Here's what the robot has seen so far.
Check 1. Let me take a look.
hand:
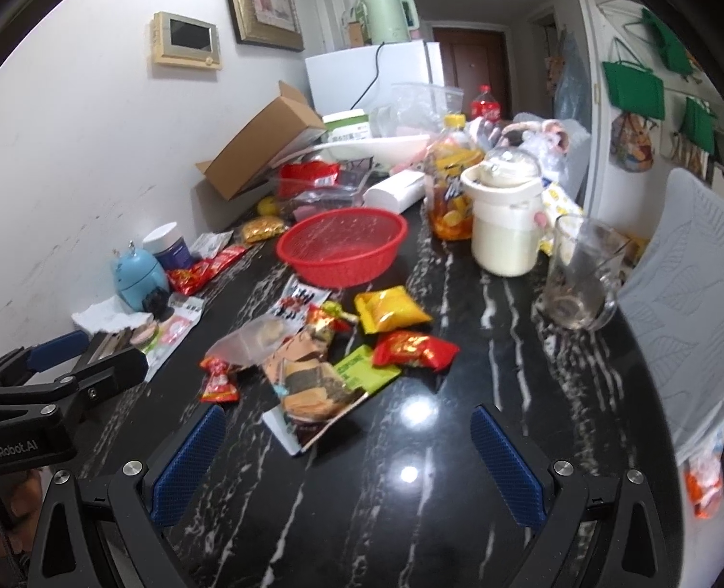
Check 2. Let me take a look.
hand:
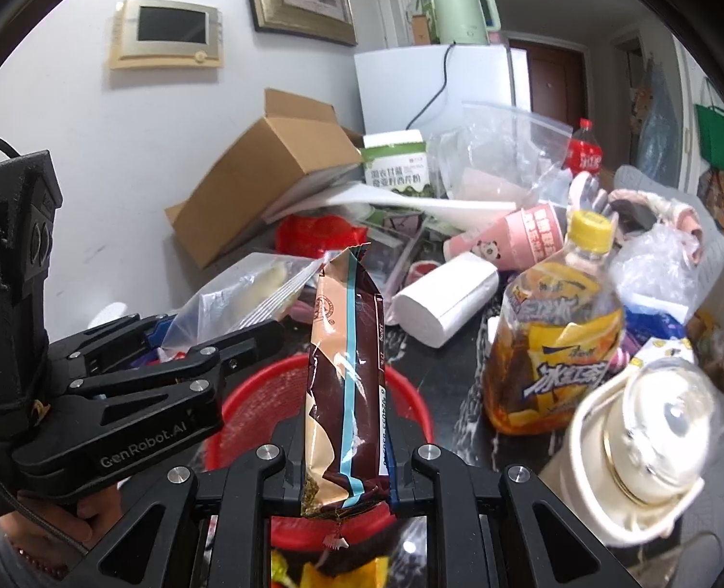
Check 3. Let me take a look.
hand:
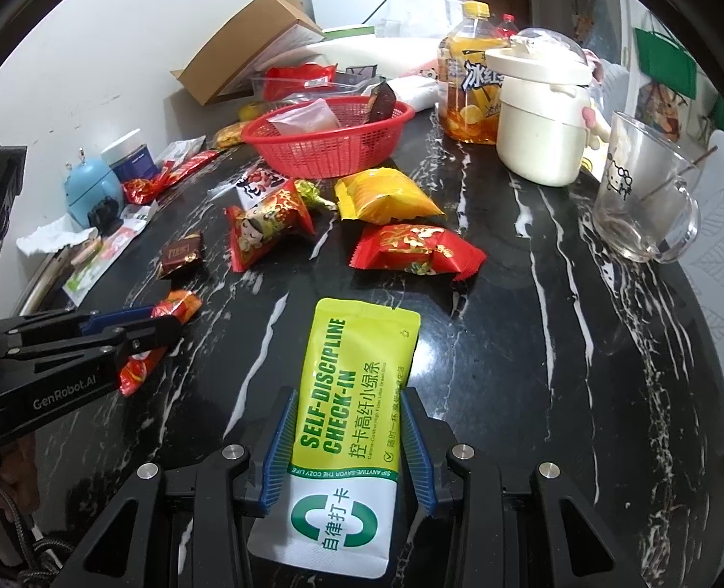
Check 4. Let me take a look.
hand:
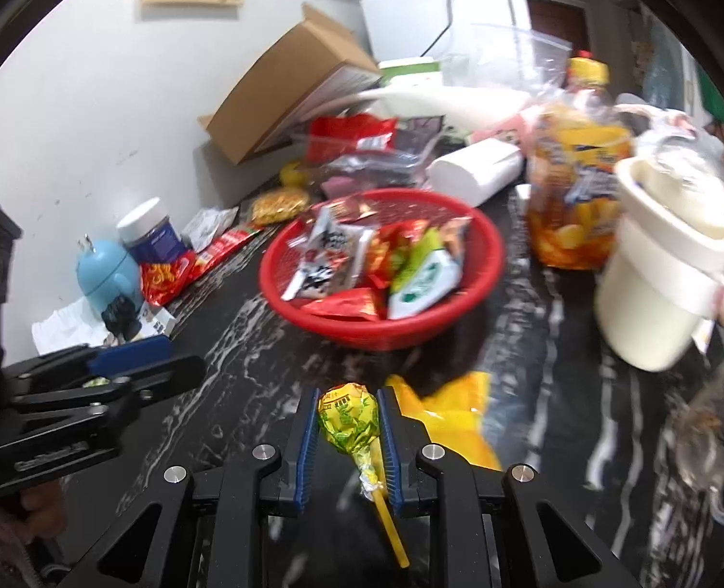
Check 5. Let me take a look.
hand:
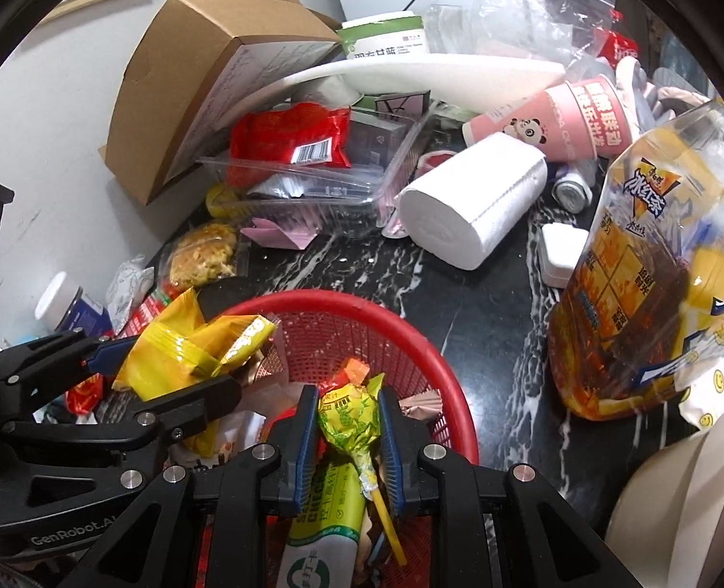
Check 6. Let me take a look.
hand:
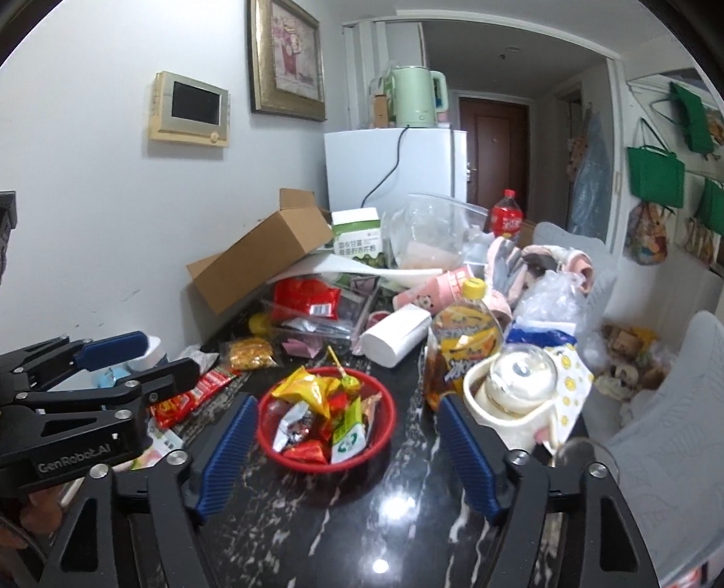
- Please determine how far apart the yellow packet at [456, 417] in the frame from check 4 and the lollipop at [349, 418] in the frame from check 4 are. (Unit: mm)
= 68
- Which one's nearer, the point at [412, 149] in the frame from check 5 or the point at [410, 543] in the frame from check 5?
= point at [410, 543] in the frame from check 5
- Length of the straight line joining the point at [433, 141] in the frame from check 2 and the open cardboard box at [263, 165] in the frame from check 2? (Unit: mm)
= 360
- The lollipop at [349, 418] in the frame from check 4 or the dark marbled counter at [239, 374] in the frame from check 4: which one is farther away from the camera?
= dark marbled counter
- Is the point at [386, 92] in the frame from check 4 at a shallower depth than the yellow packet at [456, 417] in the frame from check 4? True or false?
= False
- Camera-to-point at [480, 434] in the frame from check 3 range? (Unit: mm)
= 113
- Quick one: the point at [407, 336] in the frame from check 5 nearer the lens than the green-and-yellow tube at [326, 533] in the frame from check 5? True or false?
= False
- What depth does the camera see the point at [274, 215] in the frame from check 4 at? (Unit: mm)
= 386
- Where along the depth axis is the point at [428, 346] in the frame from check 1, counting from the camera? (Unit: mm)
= 268
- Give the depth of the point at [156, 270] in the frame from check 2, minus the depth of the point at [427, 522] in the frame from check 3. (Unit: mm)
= 322
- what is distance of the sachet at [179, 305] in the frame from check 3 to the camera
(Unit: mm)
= 165
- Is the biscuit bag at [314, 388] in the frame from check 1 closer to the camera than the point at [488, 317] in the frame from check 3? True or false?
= False
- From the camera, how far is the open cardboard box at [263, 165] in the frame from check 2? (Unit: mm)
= 299
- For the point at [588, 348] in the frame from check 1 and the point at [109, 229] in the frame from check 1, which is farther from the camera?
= point at [109, 229] in the frame from check 1
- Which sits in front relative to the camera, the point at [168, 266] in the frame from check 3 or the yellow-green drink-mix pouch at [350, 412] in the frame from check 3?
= yellow-green drink-mix pouch at [350, 412] in the frame from check 3
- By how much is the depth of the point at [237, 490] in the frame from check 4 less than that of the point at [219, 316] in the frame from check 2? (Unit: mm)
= 85
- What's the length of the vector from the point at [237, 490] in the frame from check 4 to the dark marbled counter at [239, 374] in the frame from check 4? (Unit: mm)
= 178
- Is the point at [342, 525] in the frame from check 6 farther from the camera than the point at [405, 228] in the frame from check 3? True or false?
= True
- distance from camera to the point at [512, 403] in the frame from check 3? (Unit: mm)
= 120
